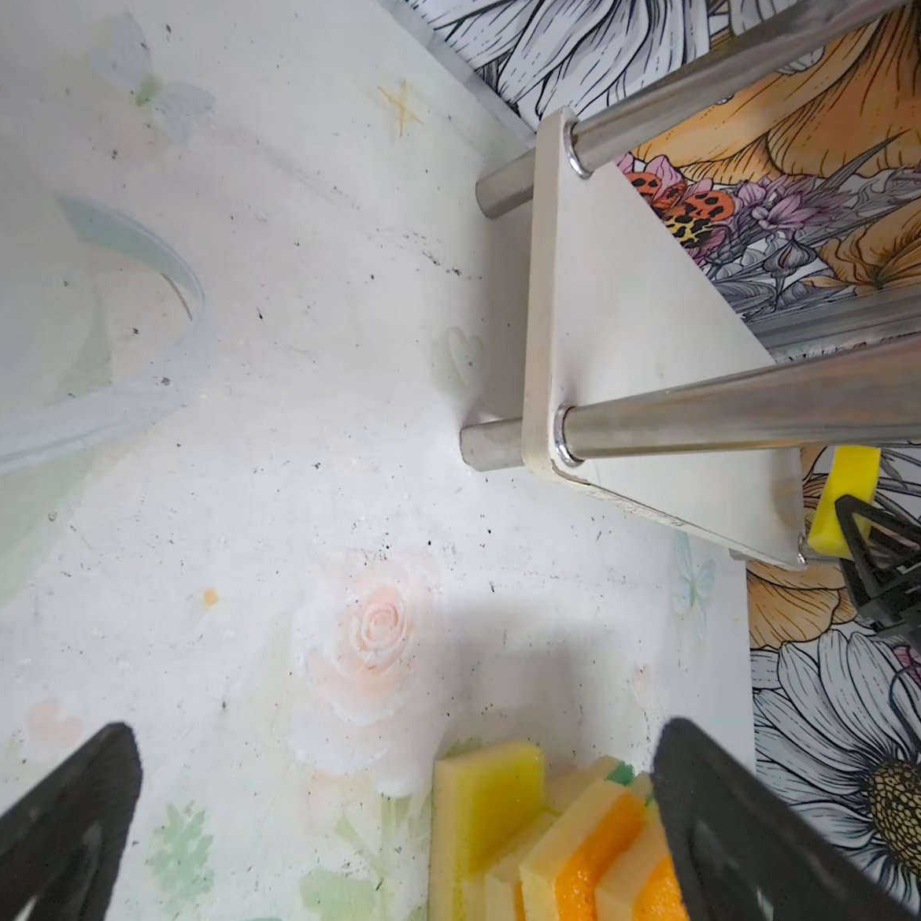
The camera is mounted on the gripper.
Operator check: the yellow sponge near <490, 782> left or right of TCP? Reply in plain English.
Right, that's it.
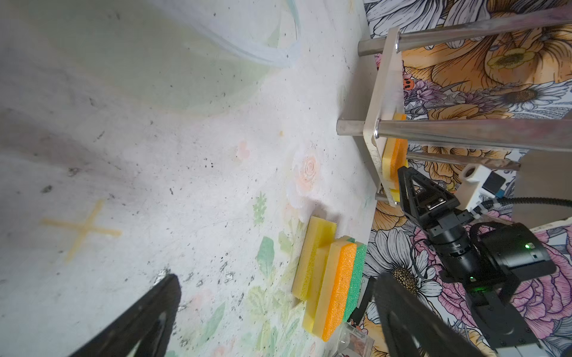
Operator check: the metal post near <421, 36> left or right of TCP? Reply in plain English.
Right, that's it.
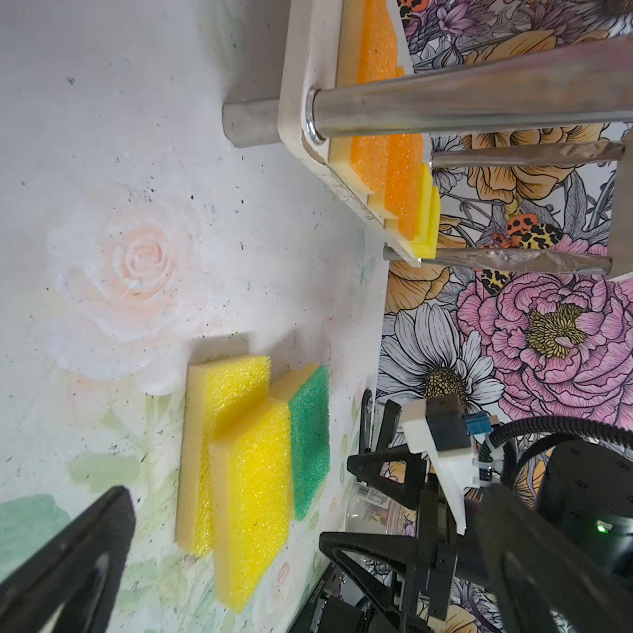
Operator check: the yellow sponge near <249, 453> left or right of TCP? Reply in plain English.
Left, that's it.
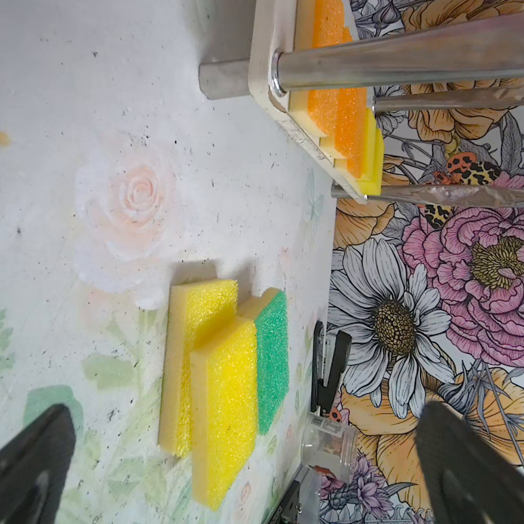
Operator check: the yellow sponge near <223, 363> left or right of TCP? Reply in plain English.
Left, that's it.
